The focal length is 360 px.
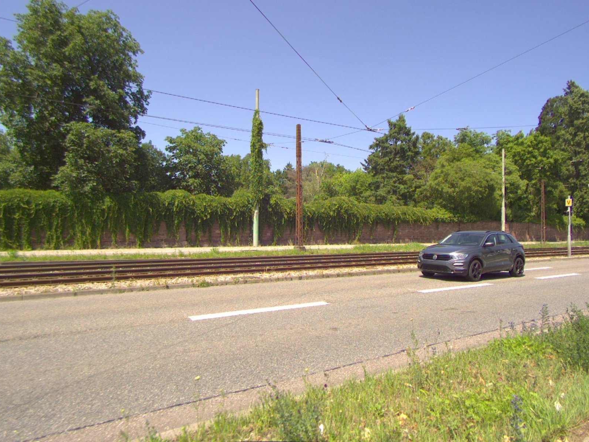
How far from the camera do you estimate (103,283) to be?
346 inches

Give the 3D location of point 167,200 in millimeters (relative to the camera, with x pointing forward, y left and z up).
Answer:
(21325, 7631, 1188)

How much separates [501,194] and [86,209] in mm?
43706

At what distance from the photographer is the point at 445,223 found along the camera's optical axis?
38.0 m

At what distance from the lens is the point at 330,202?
28654mm

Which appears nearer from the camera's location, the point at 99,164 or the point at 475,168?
the point at 99,164

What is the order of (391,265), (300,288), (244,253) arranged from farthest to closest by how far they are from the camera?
(244,253)
(391,265)
(300,288)

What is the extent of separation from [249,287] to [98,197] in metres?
14.2

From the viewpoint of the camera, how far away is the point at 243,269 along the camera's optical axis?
39.9ft

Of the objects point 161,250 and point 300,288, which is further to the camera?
point 161,250

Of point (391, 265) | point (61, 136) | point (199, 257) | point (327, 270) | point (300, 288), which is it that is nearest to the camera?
point (300, 288)

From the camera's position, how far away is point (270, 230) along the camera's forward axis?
2586cm

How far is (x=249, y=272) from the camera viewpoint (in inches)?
464

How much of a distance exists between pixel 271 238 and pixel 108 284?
17626 millimetres

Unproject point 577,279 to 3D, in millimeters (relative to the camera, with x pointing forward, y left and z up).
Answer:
(11151, -8297, -1666)

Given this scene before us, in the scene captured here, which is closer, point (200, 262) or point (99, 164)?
point (200, 262)

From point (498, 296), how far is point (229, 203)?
1807 cm

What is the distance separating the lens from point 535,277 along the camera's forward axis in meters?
11.7

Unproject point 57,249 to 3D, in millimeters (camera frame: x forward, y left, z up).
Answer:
(17076, 11555, -1334)

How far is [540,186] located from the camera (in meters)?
46.6

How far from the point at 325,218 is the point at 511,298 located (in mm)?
20766

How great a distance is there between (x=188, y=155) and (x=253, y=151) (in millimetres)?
4749

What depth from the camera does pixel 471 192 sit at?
3762cm
